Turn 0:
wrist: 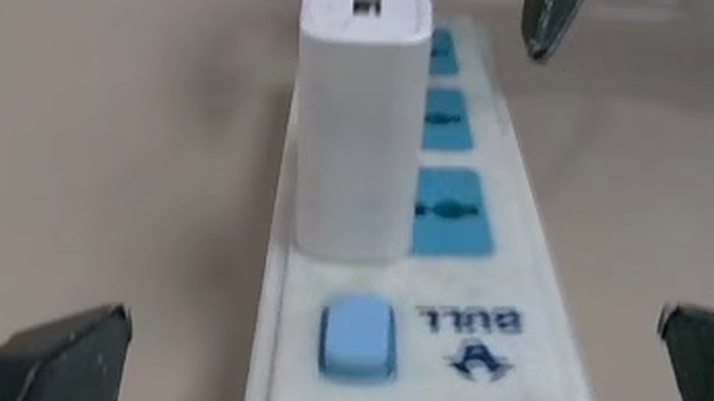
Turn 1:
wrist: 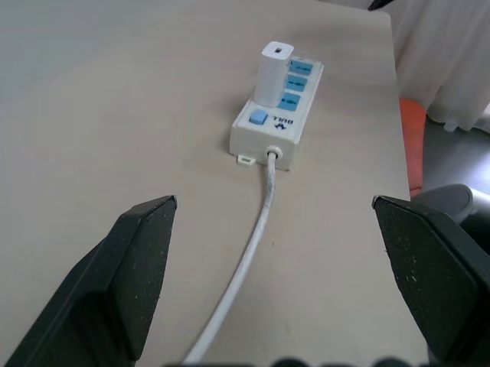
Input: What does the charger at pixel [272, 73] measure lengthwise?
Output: close to 0.053m
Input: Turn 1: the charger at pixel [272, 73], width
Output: Probably around 0.022m.
